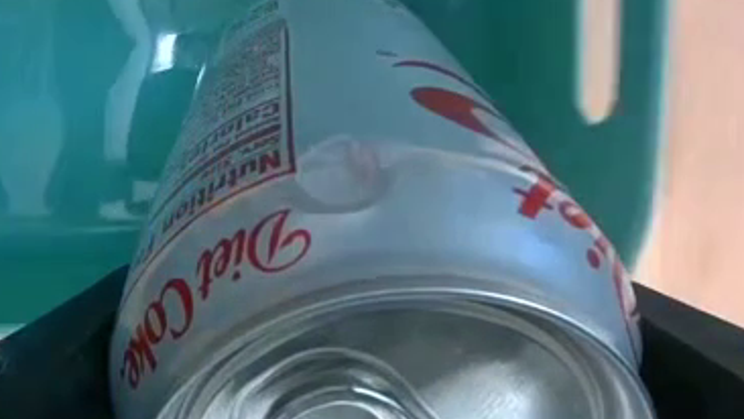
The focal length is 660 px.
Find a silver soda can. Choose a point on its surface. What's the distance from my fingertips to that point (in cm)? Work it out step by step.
Where the fingertips would meet: at (374, 300), depth ≈ 10.9 cm
Silver soda can: at (381, 401), depth ≈ 6.8 cm
Forward = object depth - fingertip depth = 6.8 - 10.9 = -4.1 cm
Right of the fingertips ≈ -0.3 cm
Down from the fingertips ≈ 0.4 cm
Total distance = √(forward² + right² + down²) = √((-4.1)² + (-0.3)² + 0.4²) = 4.1 cm
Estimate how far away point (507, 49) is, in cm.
17.1
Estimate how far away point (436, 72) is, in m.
0.099
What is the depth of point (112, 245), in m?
0.184
